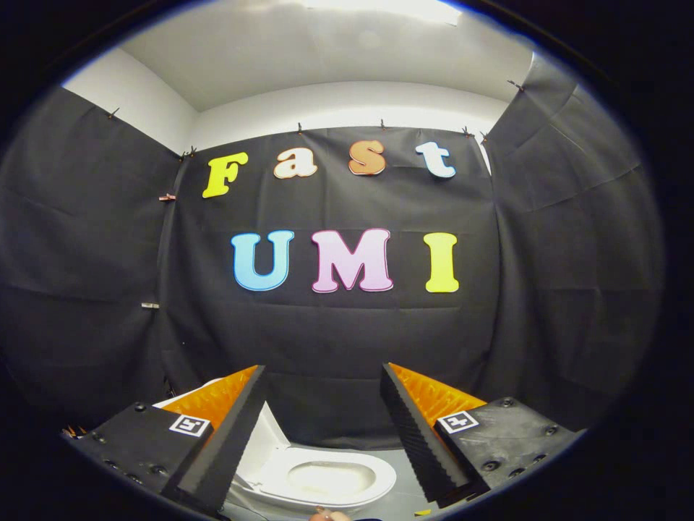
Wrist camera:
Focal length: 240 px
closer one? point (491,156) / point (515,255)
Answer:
Point (515,255)
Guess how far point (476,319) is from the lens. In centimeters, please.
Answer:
About 94.5 cm
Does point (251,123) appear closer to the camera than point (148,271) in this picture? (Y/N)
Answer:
N
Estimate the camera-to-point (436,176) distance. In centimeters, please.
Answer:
About 116.8 cm
